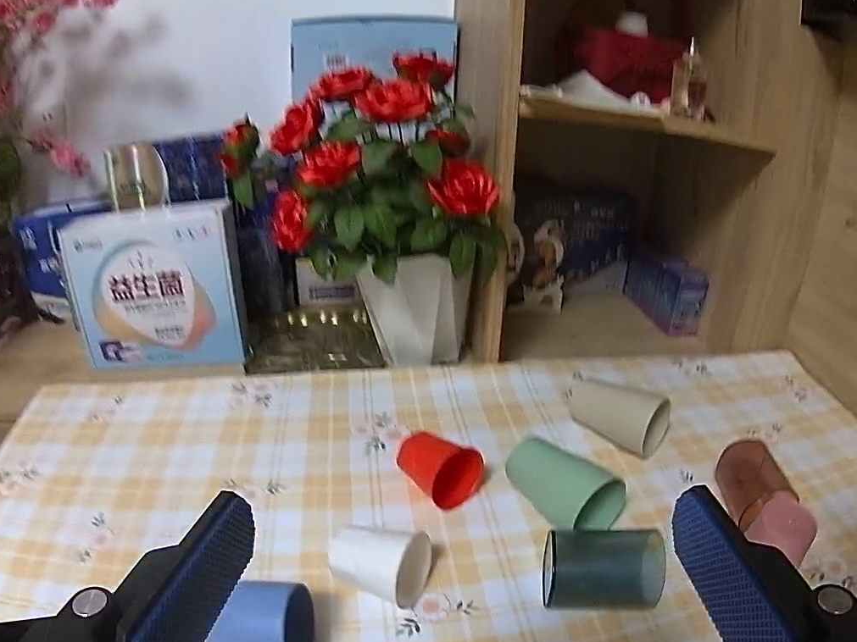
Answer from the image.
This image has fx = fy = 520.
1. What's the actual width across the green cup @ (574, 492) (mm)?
~62 millimetres
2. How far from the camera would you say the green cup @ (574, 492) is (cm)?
~41.7 centimetres
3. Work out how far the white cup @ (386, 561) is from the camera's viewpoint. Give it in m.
~0.352 metres
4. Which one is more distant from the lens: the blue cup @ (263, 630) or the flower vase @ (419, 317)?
the flower vase
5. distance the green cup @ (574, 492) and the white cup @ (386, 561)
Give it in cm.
~16.6 centimetres
